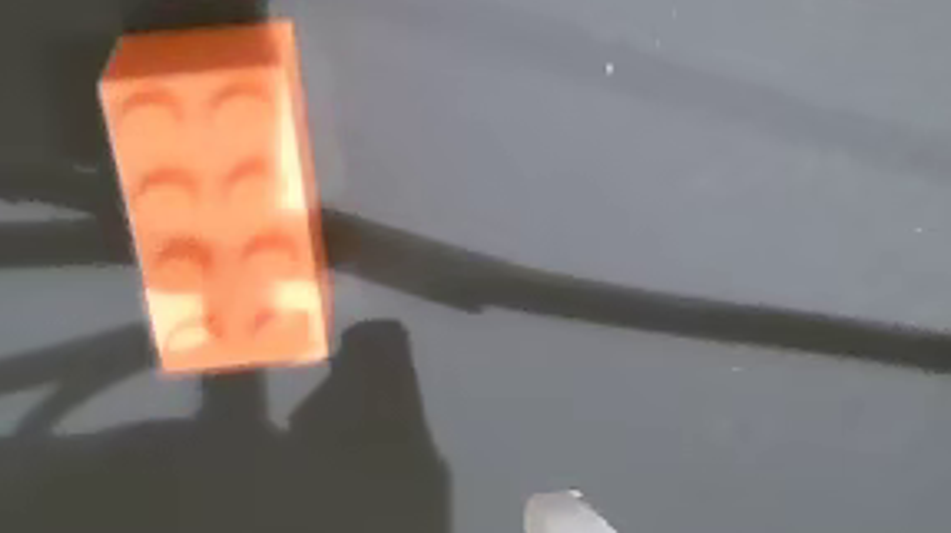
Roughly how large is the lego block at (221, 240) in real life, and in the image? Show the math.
Real size ≈ 3.3 cm
Opposite edges: (193, 32), (238, 364)
Apparent size = √((238 − 193)² + (364 − 32)²) = 335 px
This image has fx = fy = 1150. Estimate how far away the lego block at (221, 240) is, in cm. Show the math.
Distance from the camera = focal length × real size ÷ apparent size = 1150 × 3.3 ÷ 335 = 11.3 cm
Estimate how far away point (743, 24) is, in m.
0.11
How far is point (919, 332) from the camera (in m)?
0.13
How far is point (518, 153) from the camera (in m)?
0.12
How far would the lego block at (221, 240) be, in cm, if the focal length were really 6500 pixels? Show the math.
Distance from the camera = focal length × real size ÷ apparent size = 6500 × 3.3 ÷ 335 = 64.0 cm
